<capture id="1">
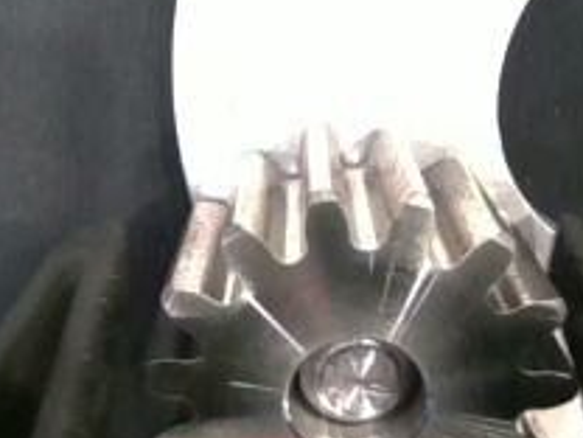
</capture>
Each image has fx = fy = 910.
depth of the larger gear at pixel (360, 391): 10.6 cm
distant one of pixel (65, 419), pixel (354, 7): Pixel (354, 7)
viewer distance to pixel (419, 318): 9.9 cm
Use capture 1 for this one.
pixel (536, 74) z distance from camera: 12.9 cm
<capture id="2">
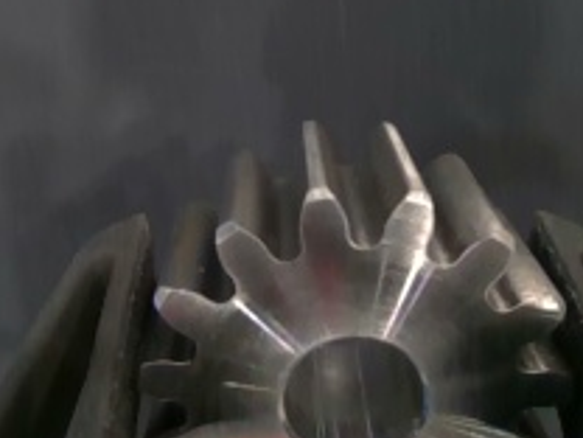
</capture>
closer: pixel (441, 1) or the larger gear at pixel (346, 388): The larger gear at pixel (346, 388)
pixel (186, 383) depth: 10.1 cm
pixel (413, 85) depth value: 17.4 cm
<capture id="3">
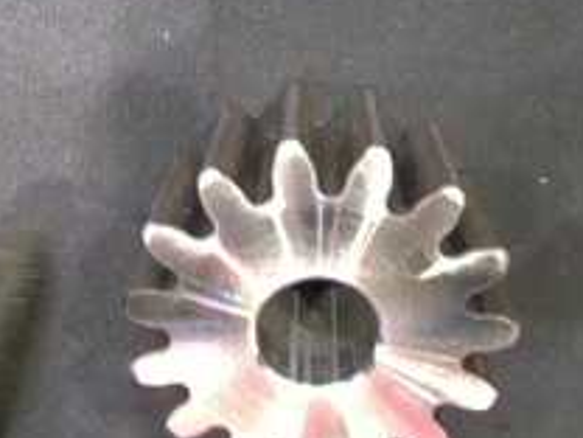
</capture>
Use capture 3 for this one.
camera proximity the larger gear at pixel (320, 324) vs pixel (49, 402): The larger gear at pixel (320, 324)
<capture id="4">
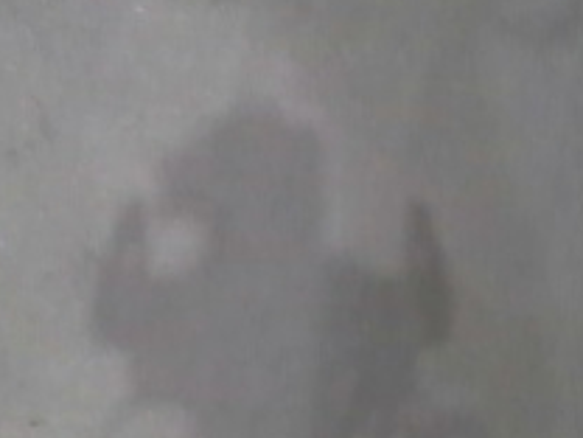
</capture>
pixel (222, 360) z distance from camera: 34.7 cm
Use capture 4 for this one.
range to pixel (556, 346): 35.7 cm
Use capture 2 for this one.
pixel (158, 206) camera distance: 18.2 cm
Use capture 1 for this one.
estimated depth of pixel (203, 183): 12.9 cm
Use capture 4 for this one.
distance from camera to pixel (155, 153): 33.7 cm
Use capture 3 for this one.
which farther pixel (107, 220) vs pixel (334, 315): Pixel (107, 220)
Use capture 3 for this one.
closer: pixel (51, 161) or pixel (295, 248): Pixel (295, 248)
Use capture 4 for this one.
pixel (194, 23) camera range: 33.3 cm
